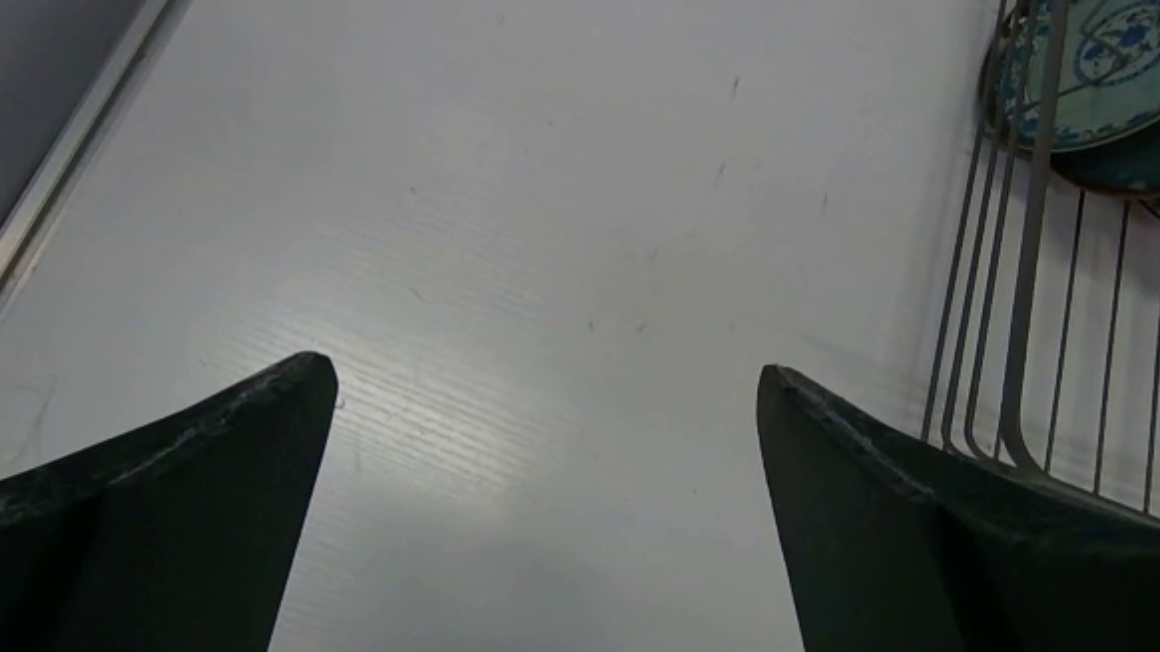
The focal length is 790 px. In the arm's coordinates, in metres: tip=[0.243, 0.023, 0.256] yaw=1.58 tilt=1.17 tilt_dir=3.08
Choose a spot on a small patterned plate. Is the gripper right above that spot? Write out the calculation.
Small patterned plate: at (1137, 54)
Going straight down, the gripper lands at: (472, 462)
Error right in the picture ≈ 0.342 m
Error up in the picture ≈ 0.216 m
Picture right, in the arm's axes = (cos(yaw), sin(yaw)) = (cos(1.58), sin(1.58)) = (-0.009, 1.000)
Picture up, in the arm's axes = (-sin(yaw), cos(yaw)) = (-1.000, -0.009)
Move = error right × picture right + error up × picture up = 0.342 × (-0.009, 1.000) + 0.216 × (-1.000, -0.009) = (-0.219, 0.340) m
Target = tip + move = (0.243, 0.023) + (-0.219, 0.340) = (0.024, 0.363) m
Distance to move = √((-0.219)² + 0.340²) = 0.404 m
Lined up (within 0.02 m)? 0.404 ≥ 0.02, so no
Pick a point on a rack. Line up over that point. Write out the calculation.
Rack: at (1071, 363)
Going straight down, the gripper lands at: (472, 462)
Error right in the picture ≈ 0.340 m
Error up in the picture ≈ 0.061 m
Picture right, in the arm's axes = (cos(yaw), sin(yaw)) = (cos(1.58), sin(1.58)) = (-0.009, 1.000)
Picture up, in the arm's axes = (-sin(yaw), cos(yaw)) = (-1.000, -0.009)
Move = error right × picture right + error up × picture up = 0.340 × (-0.009, 1.000) + 0.061 × (-1.000, -0.009) = (-0.064, 0.339) m
Target = tip + move = (0.243, 0.023) + (-0.064, 0.339) = (0.179, 0.362) m
Distance to move = √((-0.064)² + 0.339²) = 0.345 m
Lined up before the move (within 0.02 m)? 0.345 ≥ 0.02, so no
